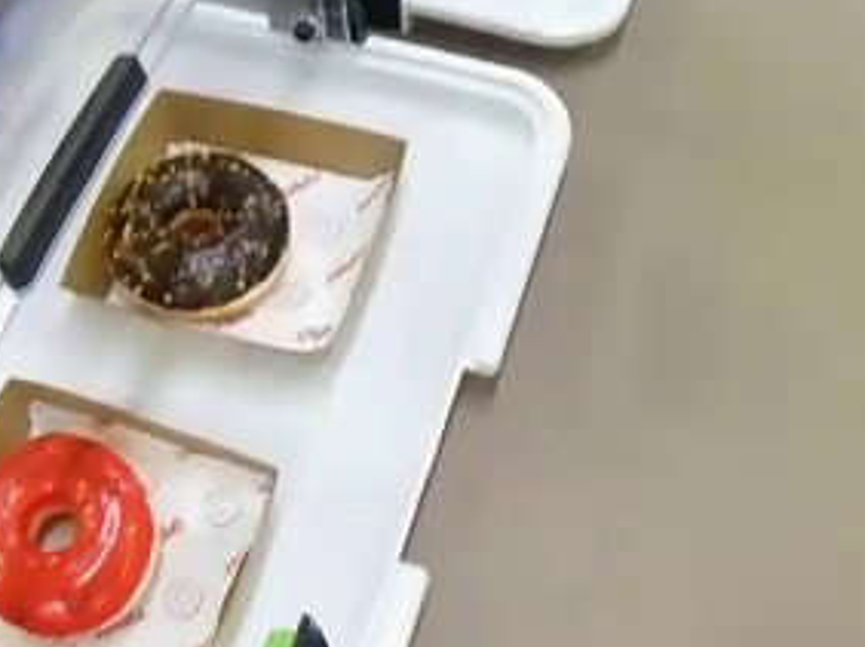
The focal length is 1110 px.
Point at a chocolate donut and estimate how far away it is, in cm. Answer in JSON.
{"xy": [197, 228], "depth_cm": 52.9}
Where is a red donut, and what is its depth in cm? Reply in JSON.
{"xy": [56, 590], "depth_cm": 43.0}
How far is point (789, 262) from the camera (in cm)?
58.5
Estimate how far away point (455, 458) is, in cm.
51.6
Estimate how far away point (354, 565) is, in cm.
47.9
